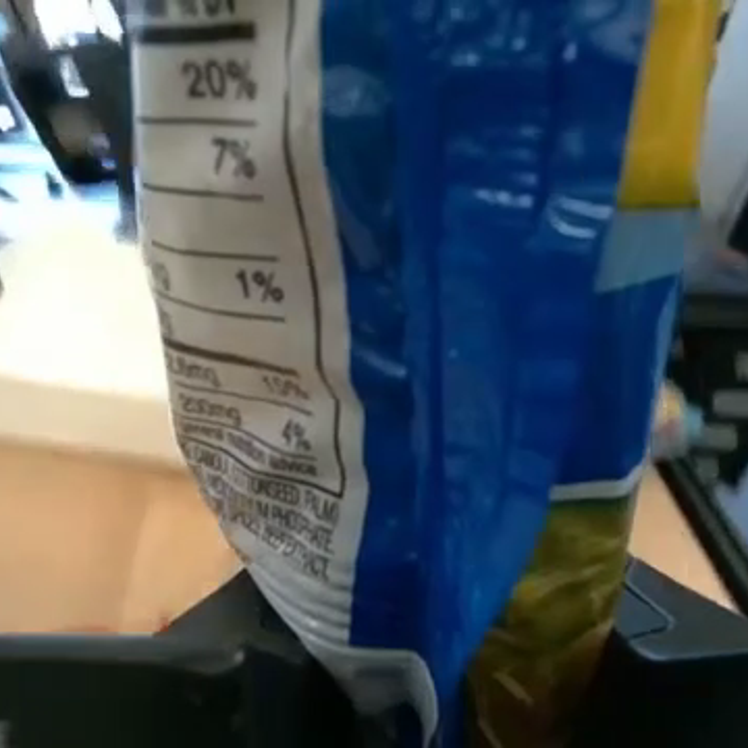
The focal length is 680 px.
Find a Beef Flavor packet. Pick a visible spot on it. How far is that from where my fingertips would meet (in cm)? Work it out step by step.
Where the fingertips would meet: pixel (419, 498), depth ≈ 11.0 cm
Beef Flavor packet: pixel (414, 329), depth ≈ 5.7 cm
Ahead = object depth − fingertip depth = 5.7 − 11.0 = -5.3 cm
Right of the fingertips ≈ -0.5 cm
Down from the fingertips ≈ -2.3 cm
Straight-line distance = √(ahead² + right² + down²) = √((-5.3)² + (-0.5)² + (-2.3)²) = 5.8 cm
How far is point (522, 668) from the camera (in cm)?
6.6
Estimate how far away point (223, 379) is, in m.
0.064
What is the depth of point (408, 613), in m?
0.064
